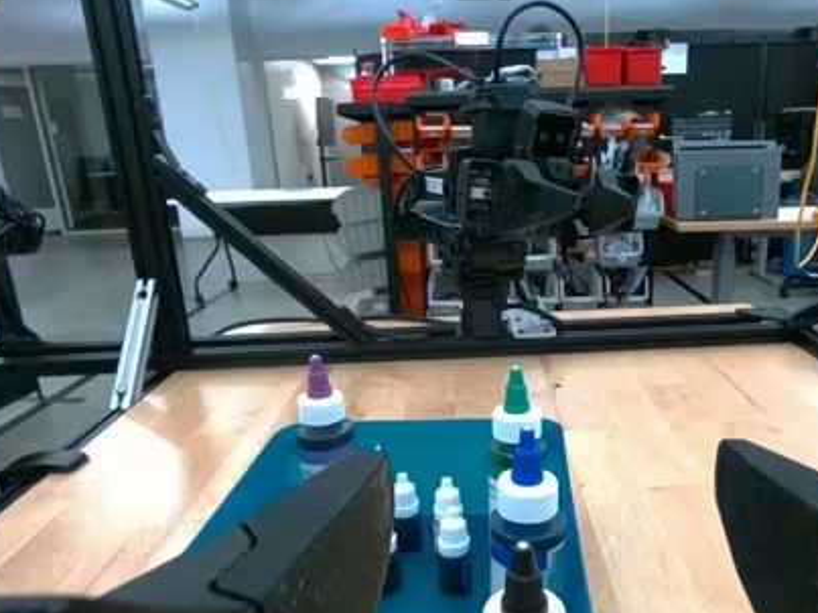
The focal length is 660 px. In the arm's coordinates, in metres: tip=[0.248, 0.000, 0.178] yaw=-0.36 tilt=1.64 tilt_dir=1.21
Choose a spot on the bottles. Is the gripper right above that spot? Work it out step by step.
Bottles: pixel (522, 516)
Where the gripper would land: below the picture
Error right in the picture: about -0.002 m
Error up in the picture: about 0.148 m
Picture right, in the arm's axes = (cos(yaw), sin(yaw)) = (cos(-0.36), sin(-0.36)) = (0.936, -0.352)
Picture up, in the arm's axes = (-sin(yaw), cos(yaw)) = (0.352, 0.936)
Move = error right * picture right + error up * picture up = -0.002 * (0.936, -0.352) + 0.148 * (0.352, 0.936) = (0.050, 0.139) m
Goal = tip + move = (0.248, 0.000) + (0.050, 0.139) = (0.298, 0.139) m
Distance to move = sqrt(0.050^2 + 0.139^2) = 0.148 m
Lined up (within 0.02 m)? 0.148 >= 0.02, so no
